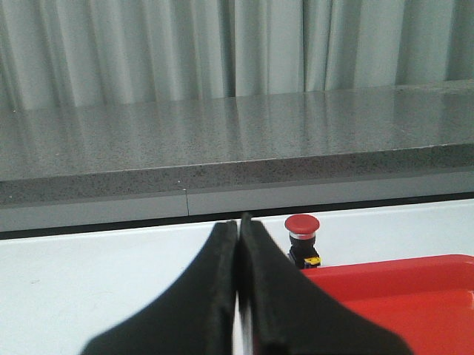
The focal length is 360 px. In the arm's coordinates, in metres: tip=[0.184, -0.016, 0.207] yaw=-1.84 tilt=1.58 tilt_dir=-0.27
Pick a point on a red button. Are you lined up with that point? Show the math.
Red button: pixel (298, 223)
Going straight down, the gripper lands: below the picture
Gap right in the picture ≈ 0.067 m
Gap up in the picture ≈ 0.261 m
Picture right, in the arm's axes = (cos(yaw), sin(yaw)) = (cos(-1.84), sin(-1.84)) = (-0.266, -0.964)
Picture up, in the arm's axes = (-sin(yaw), cos(yaw)) = (0.964, -0.266)
Move = gap right × picture right + gap up × picture up = 0.067 × (-0.266, -0.964) + 0.261 × (0.964, -0.266) = (0.234, -0.134) m
Goal = tip + move = (0.184, -0.016) + (0.234, -0.134) = (0.418, -0.150) m
Distance to move = √(0.234² + (-0.134)²) = 0.270 m
Lined up (within 0.02 m)? 0.270 ≥ 0.02, so no
